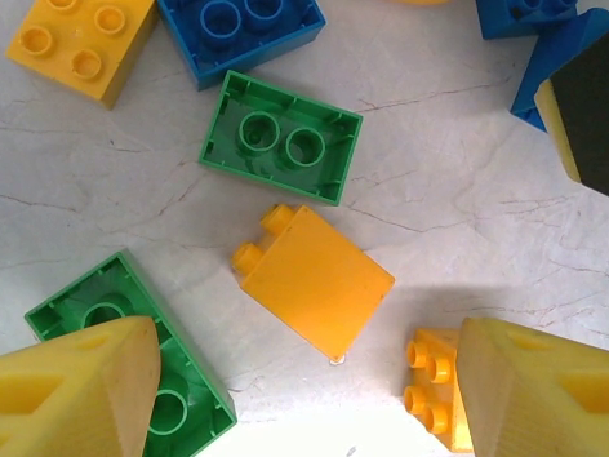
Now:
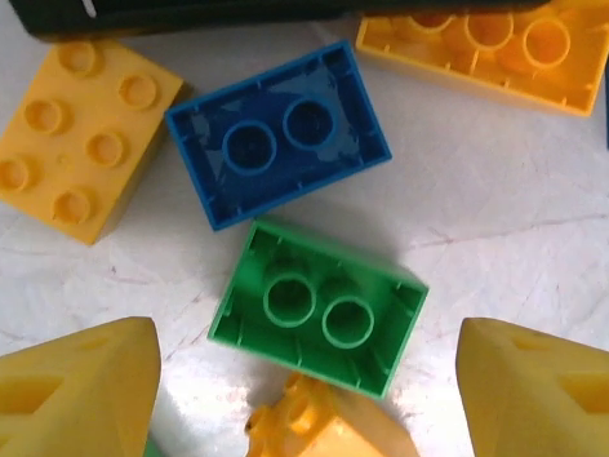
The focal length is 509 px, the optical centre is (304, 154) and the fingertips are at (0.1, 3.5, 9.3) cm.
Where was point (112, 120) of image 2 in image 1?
out of view
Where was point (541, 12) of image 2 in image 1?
out of view
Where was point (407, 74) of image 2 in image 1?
out of view
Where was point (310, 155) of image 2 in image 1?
[265, 25]
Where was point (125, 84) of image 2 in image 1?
out of view
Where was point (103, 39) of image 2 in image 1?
out of view
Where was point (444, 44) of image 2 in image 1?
out of view
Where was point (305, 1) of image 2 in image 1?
out of view
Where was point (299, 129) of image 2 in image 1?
[256, 7]
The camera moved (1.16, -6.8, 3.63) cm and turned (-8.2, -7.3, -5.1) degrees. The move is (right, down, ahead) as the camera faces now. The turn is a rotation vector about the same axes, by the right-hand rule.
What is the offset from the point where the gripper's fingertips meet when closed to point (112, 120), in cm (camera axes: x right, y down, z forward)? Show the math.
In image 1: out of view, so can't triangulate
Depth by eye ≈ 12.3 cm
Right of the camera = (x − centre x) × depth / focal length = (112 − 304) × 12.3 / 509 = -4.6 cm
Down from the camera = (y − centre y) × depth / focal length = (120 − 154) × 12.3 / 509 = -0.8 cm
Offset = (right, down, depth) − fingertips = (-4.6, -0.8, 12.3) − (0.1, 3.5, 9.3) = (-4.7, -4.3, 3.0) cm
Between the fingers? no
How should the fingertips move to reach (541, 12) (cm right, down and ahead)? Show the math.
In image 1: out of view, so can't triangulate
Depth by eye ≈ 13.0 cm
Right of the camera = (x − centre x) × depth / focal length = (541 − 304) × 13.0 / 509 = 6.1 cm
Down from the camera = (y − centre y) × depth / focal length = (12 − 154) × 13.0 / 509 = -3.6 cm
Offset = (right, down, depth) − fingertips = (6.1, -3.6, 13.0) − (0.1, 3.5, 9.3) = (6.0, -7.1, 3.7) cm
Between the fingers? no
